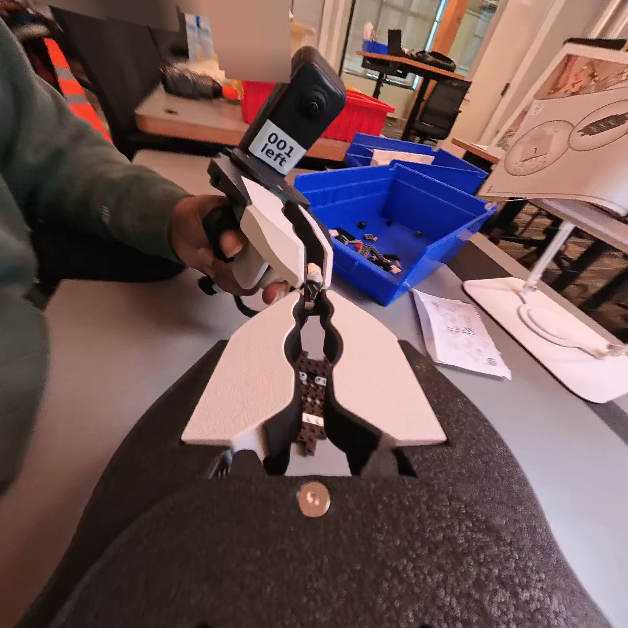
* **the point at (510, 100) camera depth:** 394.8 centimetres
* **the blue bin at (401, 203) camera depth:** 55.4 centimetres
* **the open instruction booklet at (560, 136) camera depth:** 31.2 centimetres
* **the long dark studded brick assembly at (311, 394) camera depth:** 24.8 centimetres
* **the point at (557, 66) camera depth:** 32.8 centimetres
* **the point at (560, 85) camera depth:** 32.4 centimetres
